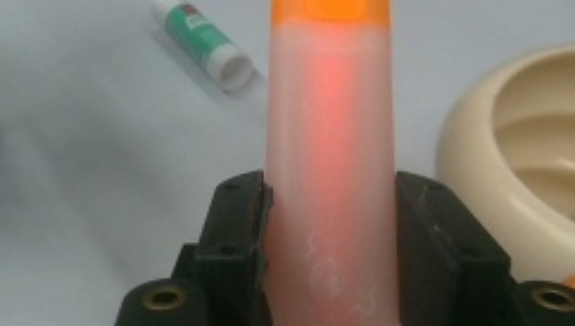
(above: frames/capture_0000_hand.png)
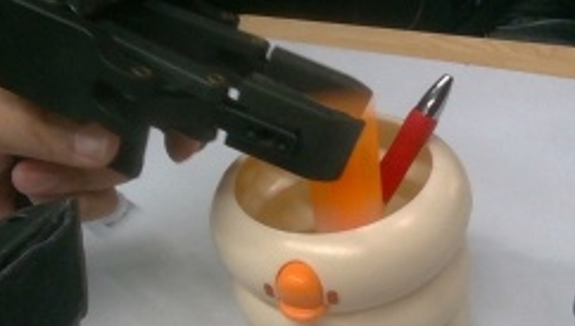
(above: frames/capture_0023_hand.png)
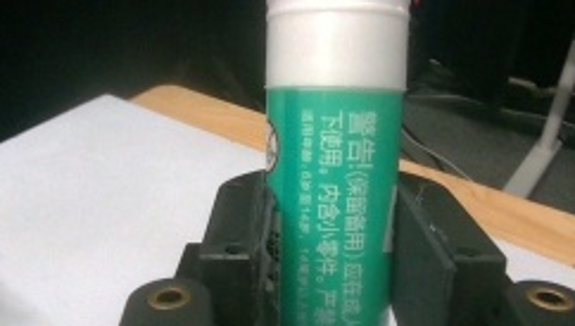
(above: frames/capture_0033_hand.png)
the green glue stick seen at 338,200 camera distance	3.5 inches
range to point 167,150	20.6 inches
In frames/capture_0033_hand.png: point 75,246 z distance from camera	15.9 inches
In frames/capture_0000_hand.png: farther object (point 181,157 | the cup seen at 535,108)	point 181,157
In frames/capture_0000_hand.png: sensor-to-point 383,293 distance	3.3 inches
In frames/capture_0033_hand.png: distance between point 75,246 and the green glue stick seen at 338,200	14.4 inches
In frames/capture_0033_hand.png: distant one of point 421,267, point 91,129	point 91,129
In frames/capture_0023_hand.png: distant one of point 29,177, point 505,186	point 505,186
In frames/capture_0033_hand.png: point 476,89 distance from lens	72.7 inches
